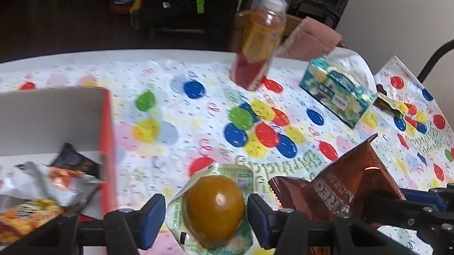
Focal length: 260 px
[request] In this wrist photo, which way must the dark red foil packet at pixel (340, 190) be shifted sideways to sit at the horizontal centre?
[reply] left
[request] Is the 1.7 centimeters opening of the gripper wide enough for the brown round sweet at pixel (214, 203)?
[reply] no
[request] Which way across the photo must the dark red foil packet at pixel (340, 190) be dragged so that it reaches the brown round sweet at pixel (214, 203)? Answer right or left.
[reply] left
